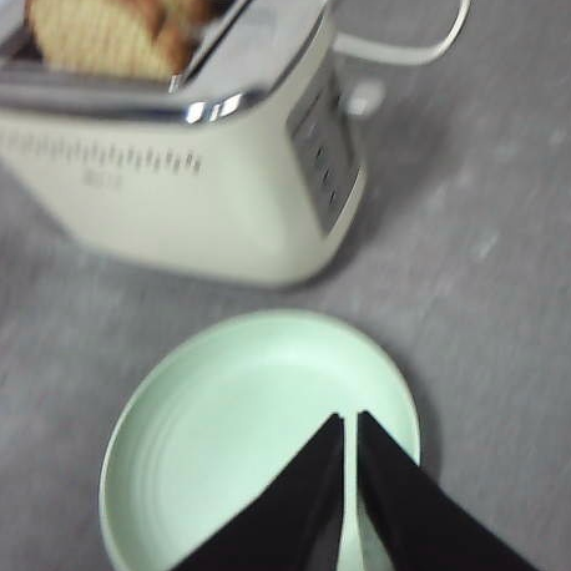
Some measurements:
How far forward until the jaws are level with the bread at 120,36 in cm?
Answer:
25.2 centimetres.
In the image from the wrist camera, what shift lines the gripper up on the bread at 120,36 in cm?
Answer:
Left 13.1 centimetres, up 9.2 centimetres.
What's the sideways correction so the jaws line up with the toaster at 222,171 in cm?
Answer:
Left 7.3 centimetres.
How should I move, left or right, to get my gripper in line with the plate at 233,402?
Answer:
Left.
From the tips of the fingers, how far forward along the approach axis is the plate in cm?
Answer:
23.3 centimetres.
